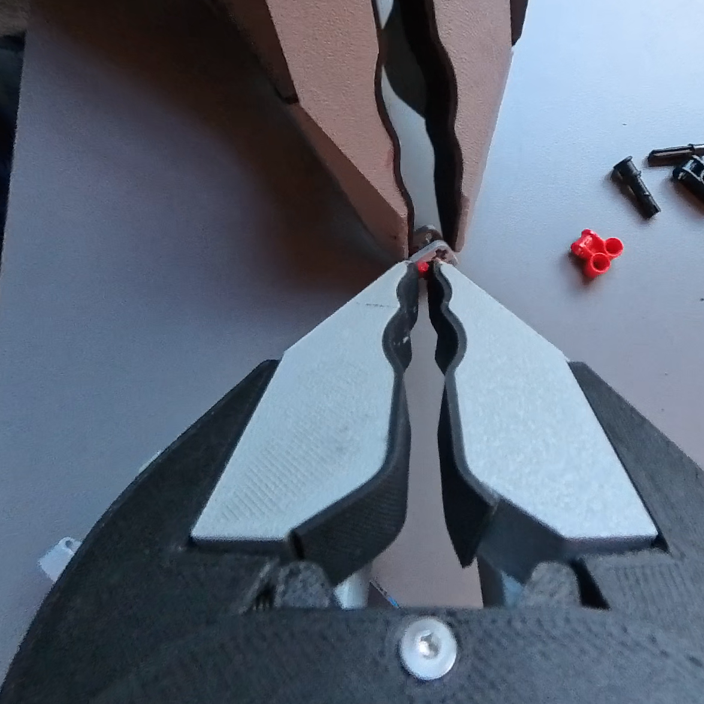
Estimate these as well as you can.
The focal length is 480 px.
How far back from the lens is the surface at [620, 97], in inches? Just the number. 6.7
How far back from the lens is the surface at [147, 236], in inches? Just the number. 7.1
Compare the surface at [8, 3] with the surface at [252, 78]: which one is closer to the camera? surface at [252, 78]
